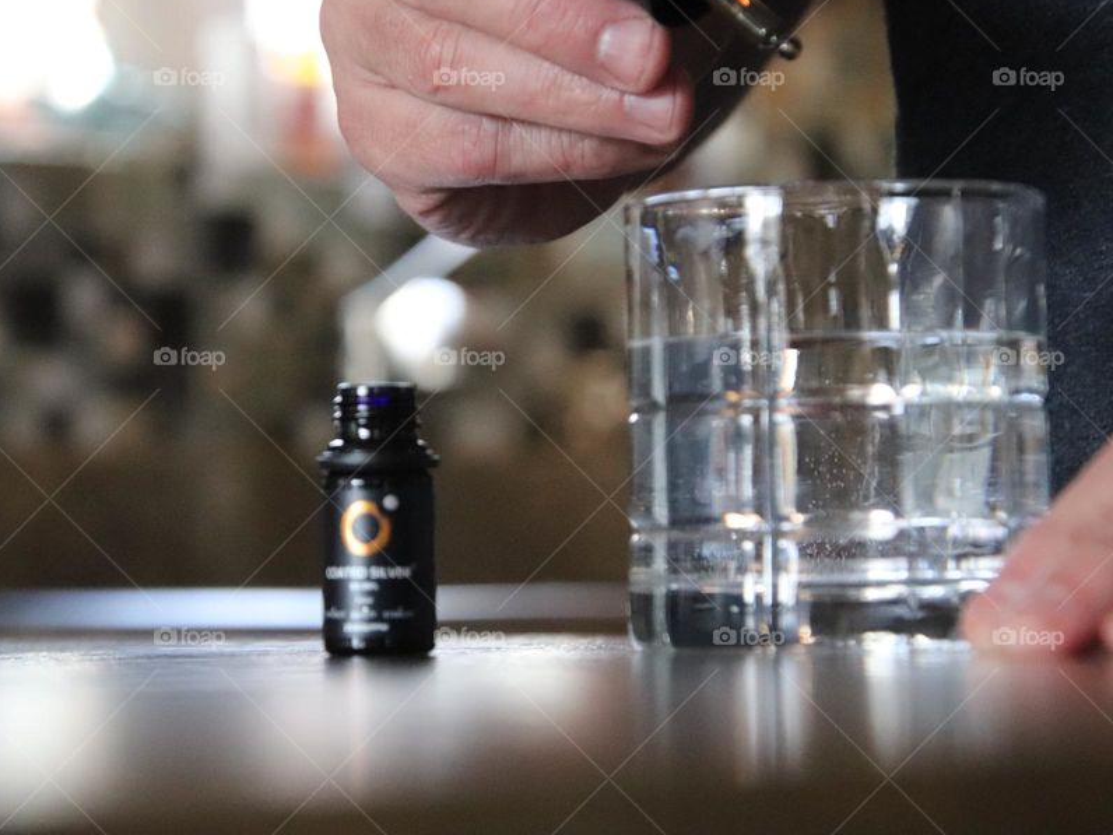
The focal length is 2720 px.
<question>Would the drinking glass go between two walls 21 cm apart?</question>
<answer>yes</answer>
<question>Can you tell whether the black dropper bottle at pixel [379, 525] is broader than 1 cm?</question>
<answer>yes</answer>
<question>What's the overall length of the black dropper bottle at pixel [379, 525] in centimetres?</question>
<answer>5.7 cm</answer>
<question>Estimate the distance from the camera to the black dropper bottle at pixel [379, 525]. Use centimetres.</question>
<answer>57.4 cm</answer>
